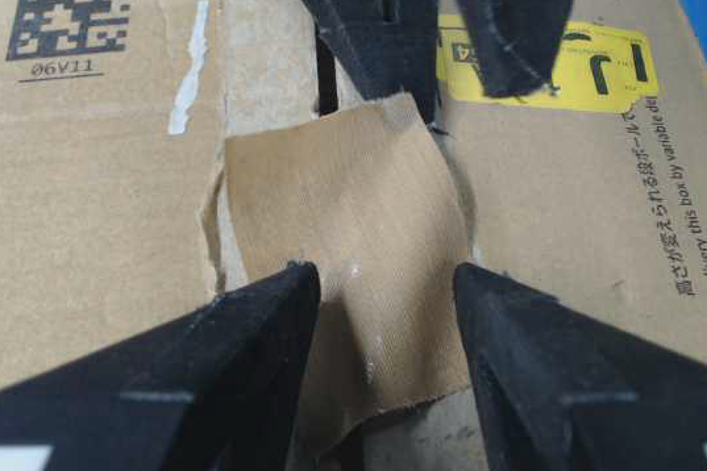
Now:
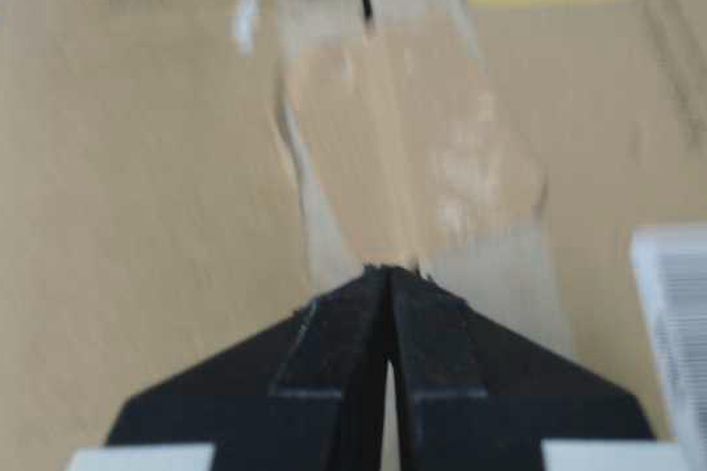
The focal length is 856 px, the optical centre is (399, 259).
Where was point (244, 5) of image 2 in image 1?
[185, 96]
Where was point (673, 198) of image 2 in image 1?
hidden
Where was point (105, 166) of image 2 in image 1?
[8, 282]
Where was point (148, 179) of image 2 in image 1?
[55, 303]
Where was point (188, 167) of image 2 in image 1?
[104, 292]
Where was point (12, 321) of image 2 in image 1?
out of view
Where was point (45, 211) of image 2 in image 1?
out of view
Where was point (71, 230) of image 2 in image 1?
out of view
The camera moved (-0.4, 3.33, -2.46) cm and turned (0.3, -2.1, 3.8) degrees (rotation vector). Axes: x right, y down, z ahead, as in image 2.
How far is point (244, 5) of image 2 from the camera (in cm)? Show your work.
In image 1: (185, 96)
Lens distortion: small
Corrected for the turn = (185, 96) rotated by (-0.3, 2.1, -3.8) degrees = (208, 115)
Disparity in y = 115 - 5 = 110 px
Pixels from centre = 115 - 259 = -144 px
Depth = (focal length * move down - pixels from centre * move ahead) / disparity = (856 * 3.33 - (-144) * (-2.46)) / 110 = (2850.48 - 354.24) / 110 = 2496.24 / 110 = 22.7 cm
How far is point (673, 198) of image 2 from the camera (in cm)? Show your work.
In image 1: hidden, so can't triangulate
Depth by eye: about 19.6 cm
